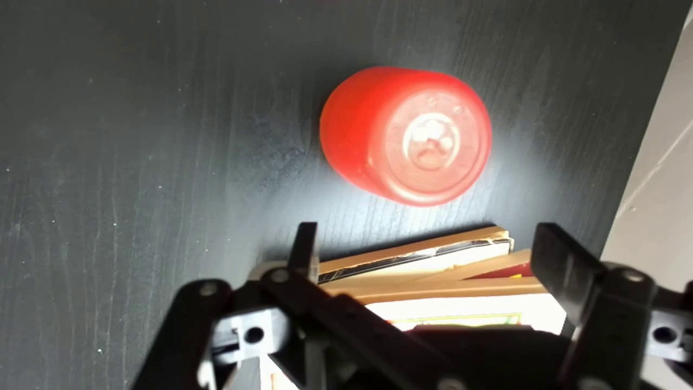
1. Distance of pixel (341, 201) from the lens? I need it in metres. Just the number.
0.27
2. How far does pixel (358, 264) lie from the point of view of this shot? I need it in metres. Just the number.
0.26
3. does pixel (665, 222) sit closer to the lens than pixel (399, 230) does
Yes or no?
No.
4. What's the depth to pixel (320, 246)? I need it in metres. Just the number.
0.28
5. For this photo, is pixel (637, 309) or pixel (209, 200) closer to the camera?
pixel (637, 309)
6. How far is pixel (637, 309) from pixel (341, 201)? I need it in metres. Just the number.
0.19
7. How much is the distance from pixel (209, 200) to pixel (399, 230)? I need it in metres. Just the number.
0.13
